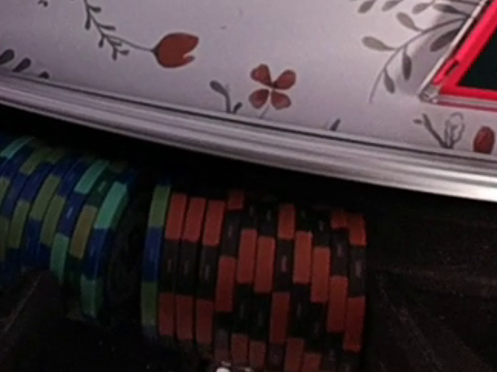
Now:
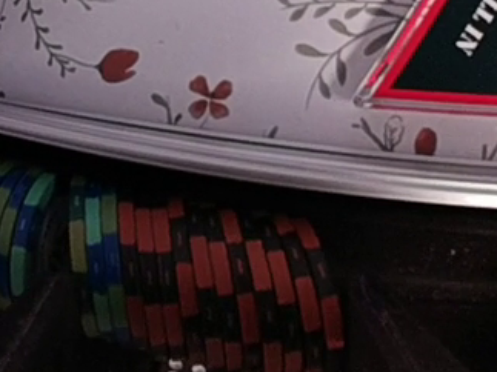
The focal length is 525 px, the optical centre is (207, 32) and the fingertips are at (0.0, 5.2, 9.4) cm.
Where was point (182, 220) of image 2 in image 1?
[238, 213]
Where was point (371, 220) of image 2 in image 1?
[426, 216]
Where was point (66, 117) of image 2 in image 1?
[115, 101]
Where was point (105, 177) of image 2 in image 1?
[162, 166]
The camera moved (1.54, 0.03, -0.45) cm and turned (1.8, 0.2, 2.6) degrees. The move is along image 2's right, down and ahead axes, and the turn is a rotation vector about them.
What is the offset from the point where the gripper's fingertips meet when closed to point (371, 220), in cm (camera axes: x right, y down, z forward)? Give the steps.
Same point in image 1: (426, 216)
Lens distortion: too large to triangulate
Depth ~ 10.4 cm
Right of the camera ~ 3.5 cm
Down from the camera ~ 4.0 cm
From the fingertips = (right, down, depth) - fingertips = (3.5, 4.0, 10.4) - (0.0, 5.2, 9.4) = (3.5, -1.2, 1.0) cm
Would the fingertips close on that exact spot? maybe
